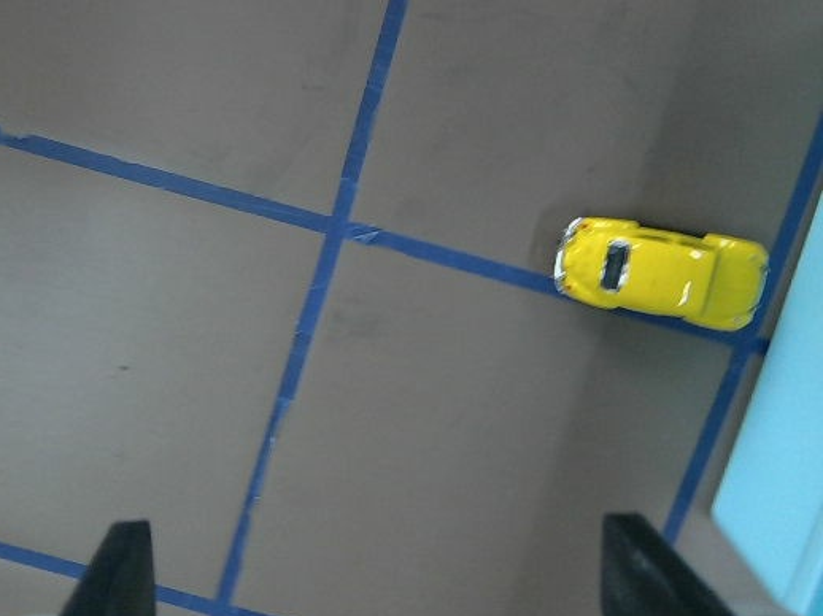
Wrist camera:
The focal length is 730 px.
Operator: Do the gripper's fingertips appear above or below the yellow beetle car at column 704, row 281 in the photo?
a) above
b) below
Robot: b)
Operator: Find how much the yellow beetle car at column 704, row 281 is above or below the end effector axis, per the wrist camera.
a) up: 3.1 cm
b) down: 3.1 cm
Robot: a)
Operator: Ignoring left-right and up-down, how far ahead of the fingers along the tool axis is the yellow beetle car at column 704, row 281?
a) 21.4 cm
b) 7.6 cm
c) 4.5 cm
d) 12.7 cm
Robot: a)
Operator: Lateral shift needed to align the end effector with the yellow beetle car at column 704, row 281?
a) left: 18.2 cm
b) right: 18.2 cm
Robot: b)
